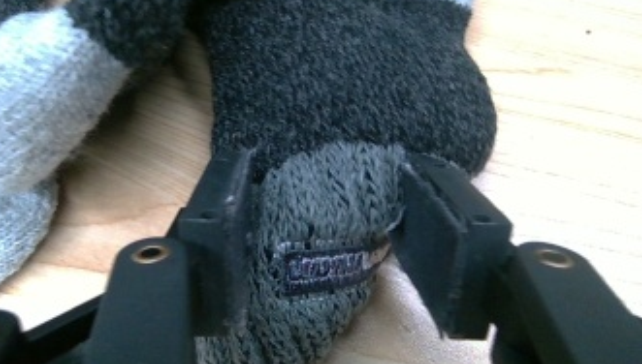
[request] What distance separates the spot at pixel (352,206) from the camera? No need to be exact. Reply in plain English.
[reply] 3 inches or so.
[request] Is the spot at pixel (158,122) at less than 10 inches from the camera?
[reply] Yes
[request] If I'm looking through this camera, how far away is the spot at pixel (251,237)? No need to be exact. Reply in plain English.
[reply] 3 inches.
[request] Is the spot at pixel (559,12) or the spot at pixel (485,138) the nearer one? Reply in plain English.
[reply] The spot at pixel (485,138).
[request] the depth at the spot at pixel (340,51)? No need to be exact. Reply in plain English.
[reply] Depth: 5 inches.
